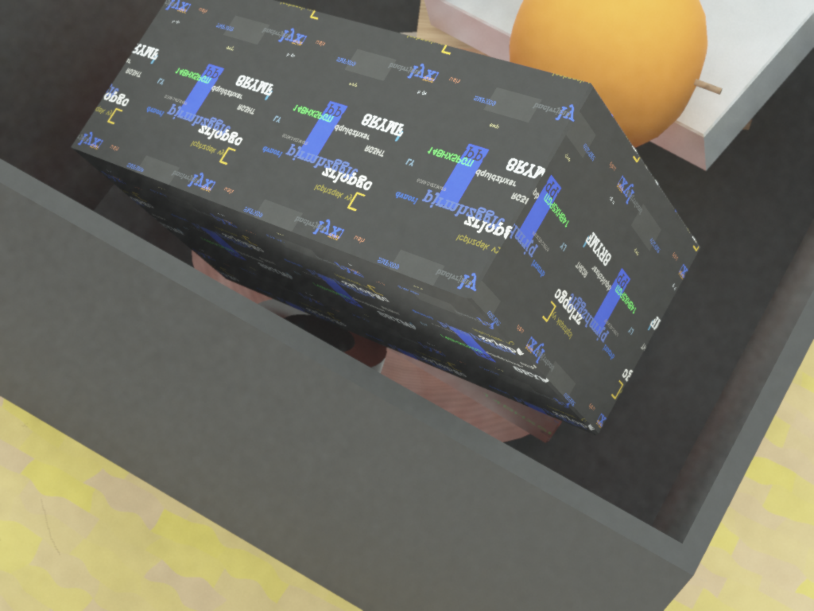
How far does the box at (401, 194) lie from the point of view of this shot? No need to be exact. 0.46 m
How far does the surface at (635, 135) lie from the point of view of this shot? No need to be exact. 0.60 m
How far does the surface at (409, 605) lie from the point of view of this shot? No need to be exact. 0.63 m
